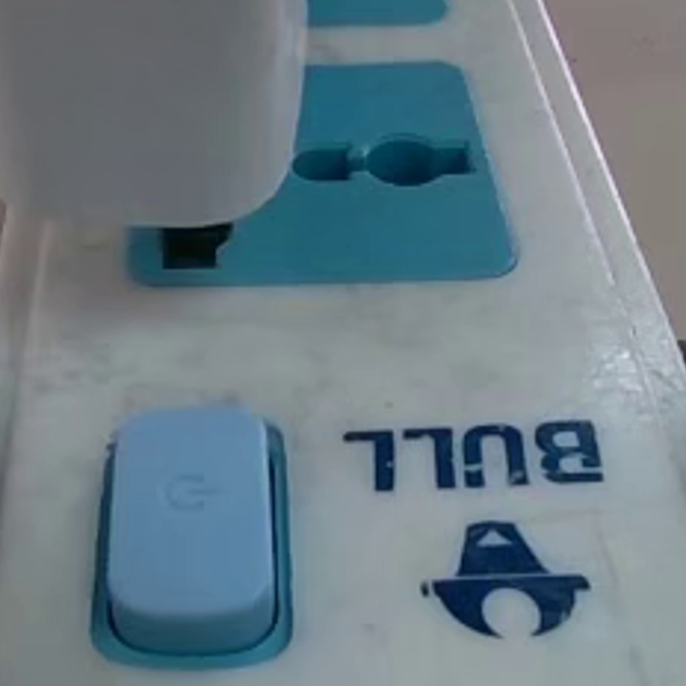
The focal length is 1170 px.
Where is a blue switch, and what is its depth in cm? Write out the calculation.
Pixel: (193, 533)
Edge pixels: (102, 533), (279, 533)
Span in pixels = 279 - 102 = 177 px
Real span ≈ 1.1 cm
Depth = focal length * real span / span in pixels = 1170 * 1.1 / 177 = 7.3 cm
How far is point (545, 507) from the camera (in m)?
0.08
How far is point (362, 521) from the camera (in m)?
0.08
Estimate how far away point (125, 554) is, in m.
0.07
